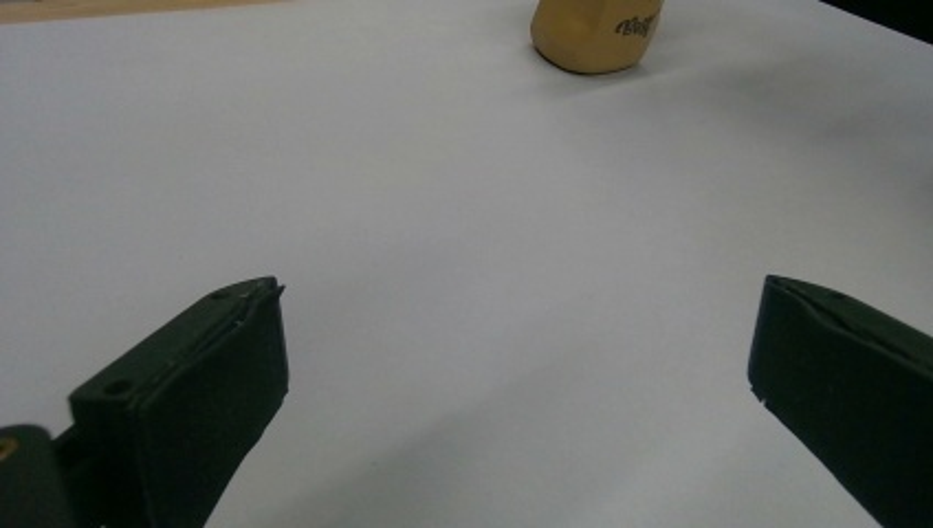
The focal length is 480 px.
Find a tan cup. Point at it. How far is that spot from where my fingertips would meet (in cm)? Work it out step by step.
Where the fingertips would meet: pixel (507, 296), depth: about 11.4 cm
Tan cup: pixel (590, 34), depth: about 30.0 cm
Ahead = object depth - fingertip depth = 30.0 - 11.4 = 18.6 cm
Right of the fingertips: about 6.9 cm
Down from the fingertips: about -15.3 cm
Straight-line distance = sqrt(ahead^2 + right^2 + down^2) = sqrt(18.6^2 + 6.9^2 + (-15.3)^2) = 25.1 cm
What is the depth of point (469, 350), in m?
0.164
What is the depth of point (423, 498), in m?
0.130
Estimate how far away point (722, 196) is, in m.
0.245
